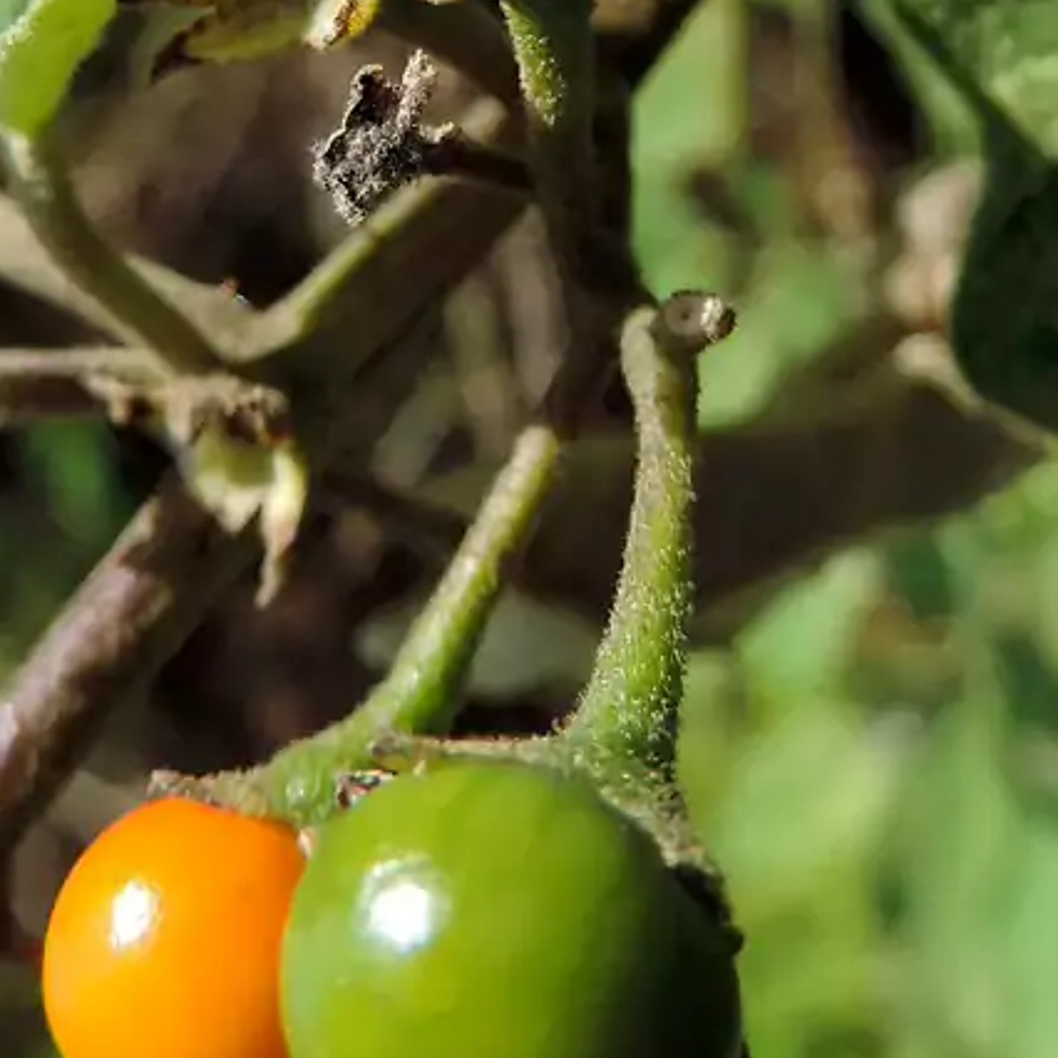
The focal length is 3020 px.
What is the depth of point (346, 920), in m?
0.06
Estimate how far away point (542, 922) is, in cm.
5.6
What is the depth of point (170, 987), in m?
0.06
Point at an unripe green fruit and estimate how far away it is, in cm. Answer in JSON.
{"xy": [510, 1002], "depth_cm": 5.5}
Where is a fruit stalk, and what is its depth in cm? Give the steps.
Position in the image: (651, 567)
Endpoints: (627, 805), (681, 294)
Apparent span = √((681 - 627)² + (805 - 294)²) = 514 px
True span ≈ 1.1 cm
Distance from the camera = focal length · true span / apparent span = 3020 · 1.1 / 514 = 6.5 cm
